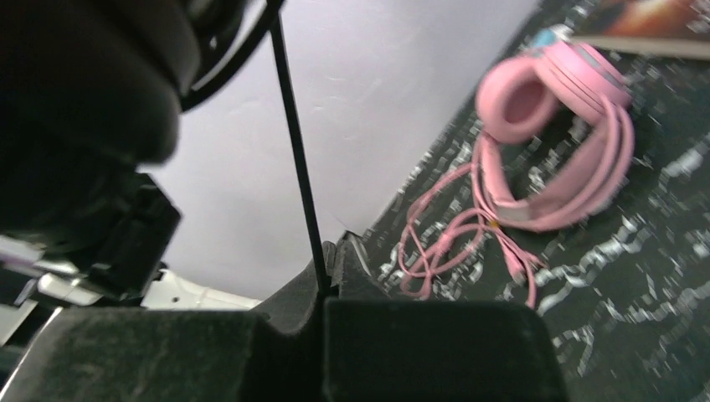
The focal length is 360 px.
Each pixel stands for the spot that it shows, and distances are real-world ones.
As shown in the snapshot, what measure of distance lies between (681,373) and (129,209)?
1.315 feet

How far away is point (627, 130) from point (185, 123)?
62.3cm

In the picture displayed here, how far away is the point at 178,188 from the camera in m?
0.666

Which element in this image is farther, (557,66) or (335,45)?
(335,45)

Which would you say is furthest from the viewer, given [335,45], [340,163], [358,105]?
[340,163]

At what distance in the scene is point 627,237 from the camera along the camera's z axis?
333mm

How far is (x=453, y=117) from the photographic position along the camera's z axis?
669mm

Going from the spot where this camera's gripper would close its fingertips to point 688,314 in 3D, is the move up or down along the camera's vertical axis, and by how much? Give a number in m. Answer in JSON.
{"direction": "down", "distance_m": 0.066}

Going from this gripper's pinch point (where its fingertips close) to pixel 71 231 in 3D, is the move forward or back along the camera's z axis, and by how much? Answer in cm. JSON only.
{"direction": "forward", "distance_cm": 4.4}

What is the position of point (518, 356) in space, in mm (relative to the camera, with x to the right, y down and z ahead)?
(14, 13, 31)

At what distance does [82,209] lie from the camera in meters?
0.189

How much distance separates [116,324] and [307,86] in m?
0.652

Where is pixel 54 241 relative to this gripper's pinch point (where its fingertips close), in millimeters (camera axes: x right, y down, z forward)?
(-155, 2, 45)

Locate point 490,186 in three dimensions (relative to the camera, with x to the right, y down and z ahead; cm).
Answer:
(16.5, -2.3, 44.5)

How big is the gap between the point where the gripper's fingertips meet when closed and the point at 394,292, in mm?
448

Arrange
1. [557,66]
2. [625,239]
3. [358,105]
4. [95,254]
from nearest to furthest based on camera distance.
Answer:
[95,254], [625,239], [557,66], [358,105]

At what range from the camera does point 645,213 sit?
330 mm

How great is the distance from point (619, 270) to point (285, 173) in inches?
21.46

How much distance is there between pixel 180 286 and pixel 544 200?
445 millimetres

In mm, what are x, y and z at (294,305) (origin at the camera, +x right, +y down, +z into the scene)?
(-13, 22, 79)

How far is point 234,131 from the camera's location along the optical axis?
64.6 centimetres

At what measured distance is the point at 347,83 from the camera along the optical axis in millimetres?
657

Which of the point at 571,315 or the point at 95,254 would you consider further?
the point at 571,315

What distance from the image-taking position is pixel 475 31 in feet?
2.197

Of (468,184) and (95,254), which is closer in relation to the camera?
(95,254)

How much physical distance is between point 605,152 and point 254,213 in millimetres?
587

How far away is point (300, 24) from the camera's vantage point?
597 mm
